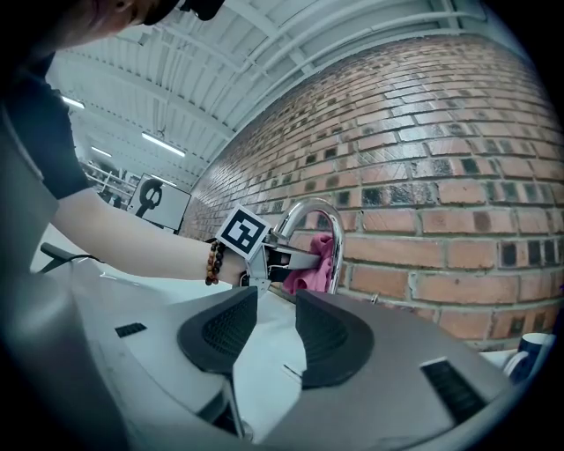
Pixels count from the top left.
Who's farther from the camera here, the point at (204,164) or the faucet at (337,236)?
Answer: the point at (204,164)
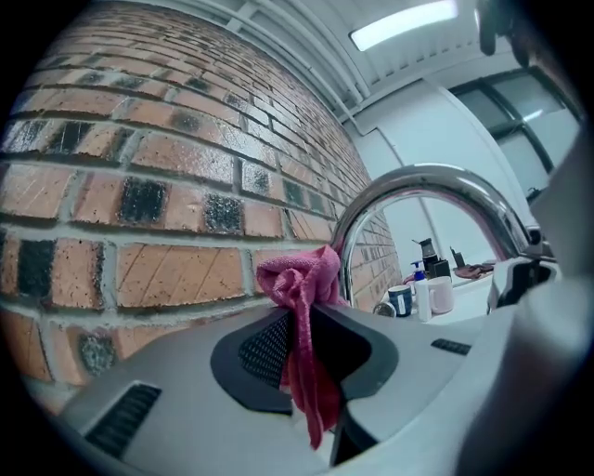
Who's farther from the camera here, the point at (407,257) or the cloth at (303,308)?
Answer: the point at (407,257)
